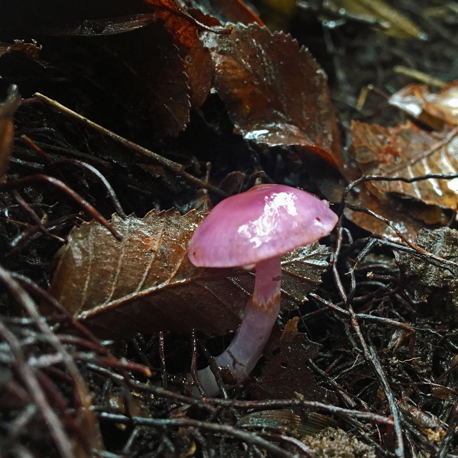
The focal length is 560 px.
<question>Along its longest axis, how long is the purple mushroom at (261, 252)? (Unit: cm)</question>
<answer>4.0 centimeters</answer>
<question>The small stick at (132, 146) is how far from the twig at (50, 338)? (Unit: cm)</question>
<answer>6.1 centimeters</answer>
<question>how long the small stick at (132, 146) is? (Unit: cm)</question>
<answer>5.1 centimeters</answer>
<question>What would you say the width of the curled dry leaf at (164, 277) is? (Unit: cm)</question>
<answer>2.3 centimeters</answer>
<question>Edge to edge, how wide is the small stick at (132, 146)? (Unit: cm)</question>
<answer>0.2 centimeters</answer>
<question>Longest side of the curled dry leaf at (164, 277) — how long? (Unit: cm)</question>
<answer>5.3 centimeters</answer>
